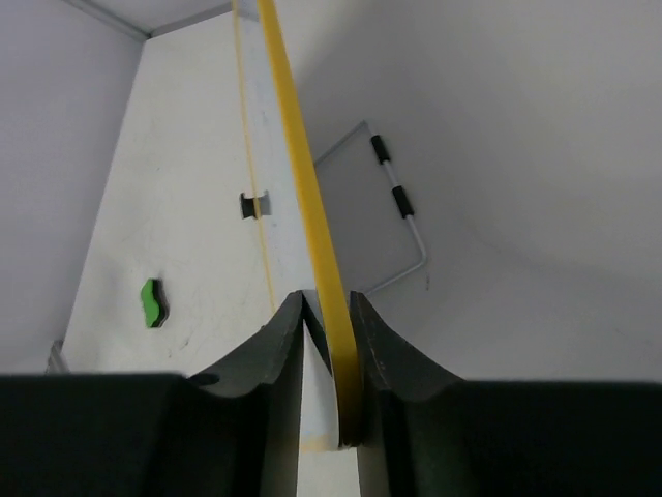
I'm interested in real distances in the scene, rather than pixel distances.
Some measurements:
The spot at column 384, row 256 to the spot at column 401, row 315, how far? ~5.2 centimetres
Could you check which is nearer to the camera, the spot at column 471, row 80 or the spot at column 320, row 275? The spot at column 320, row 275
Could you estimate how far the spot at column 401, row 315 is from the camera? ~31.5 centimetres
